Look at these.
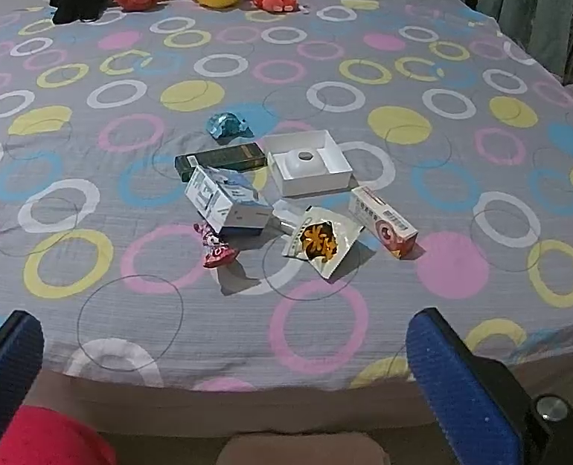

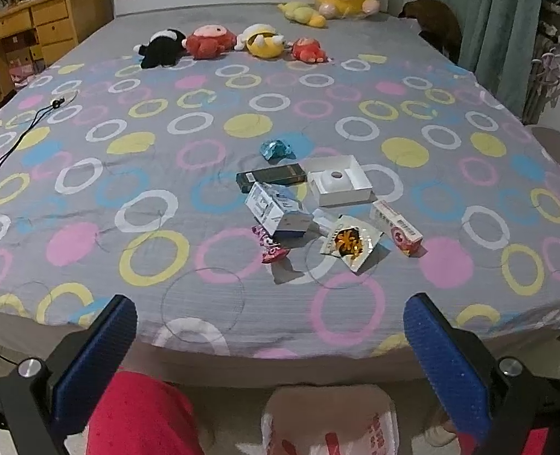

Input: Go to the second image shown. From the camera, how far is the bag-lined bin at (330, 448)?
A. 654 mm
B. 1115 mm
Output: A. 654 mm
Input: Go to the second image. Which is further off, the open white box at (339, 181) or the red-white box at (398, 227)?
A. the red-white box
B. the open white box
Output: B. the open white box
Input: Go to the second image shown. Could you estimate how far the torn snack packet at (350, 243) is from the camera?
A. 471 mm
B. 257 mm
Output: A. 471 mm
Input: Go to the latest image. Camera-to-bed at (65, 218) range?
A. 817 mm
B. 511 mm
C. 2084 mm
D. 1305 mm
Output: B. 511 mm
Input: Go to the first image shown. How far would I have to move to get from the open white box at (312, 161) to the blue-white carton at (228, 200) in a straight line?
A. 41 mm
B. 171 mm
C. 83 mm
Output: B. 171 mm
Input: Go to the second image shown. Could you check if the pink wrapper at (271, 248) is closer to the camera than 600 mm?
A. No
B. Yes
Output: B. Yes
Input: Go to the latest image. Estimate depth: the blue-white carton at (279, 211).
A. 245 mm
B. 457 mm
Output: B. 457 mm
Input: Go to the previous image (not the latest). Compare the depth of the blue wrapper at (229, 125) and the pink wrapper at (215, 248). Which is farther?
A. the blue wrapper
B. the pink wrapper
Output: A. the blue wrapper
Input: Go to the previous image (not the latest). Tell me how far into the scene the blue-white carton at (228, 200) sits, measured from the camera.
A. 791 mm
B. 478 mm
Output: B. 478 mm
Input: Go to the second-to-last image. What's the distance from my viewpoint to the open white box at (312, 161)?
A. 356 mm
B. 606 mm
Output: B. 606 mm
